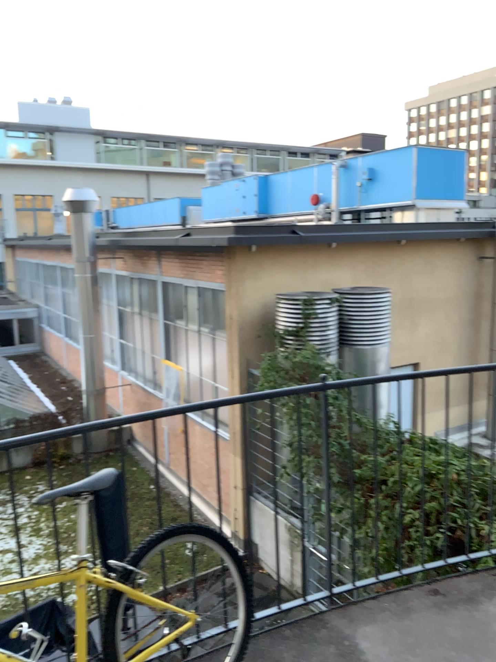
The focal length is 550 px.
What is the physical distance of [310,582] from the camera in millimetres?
2465

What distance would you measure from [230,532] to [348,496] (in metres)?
0.59

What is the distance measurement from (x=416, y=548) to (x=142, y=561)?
4.46 feet

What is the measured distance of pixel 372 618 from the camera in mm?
2377

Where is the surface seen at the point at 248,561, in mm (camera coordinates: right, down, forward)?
(4, 981, 2287)

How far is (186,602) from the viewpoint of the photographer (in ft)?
6.82

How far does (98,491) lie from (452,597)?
66.7 inches

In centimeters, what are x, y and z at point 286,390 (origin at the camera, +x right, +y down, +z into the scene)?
(16, 28, 228)

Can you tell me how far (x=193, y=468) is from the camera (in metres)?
2.18

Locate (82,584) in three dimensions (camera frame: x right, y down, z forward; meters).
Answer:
(-0.53, 0.84, 1.78)

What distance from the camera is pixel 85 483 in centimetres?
190

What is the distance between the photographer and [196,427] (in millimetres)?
2145

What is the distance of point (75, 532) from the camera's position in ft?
6.08

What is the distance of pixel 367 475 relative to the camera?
8.27 feet

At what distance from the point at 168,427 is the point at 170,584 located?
0.60m

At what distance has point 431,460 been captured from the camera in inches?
104
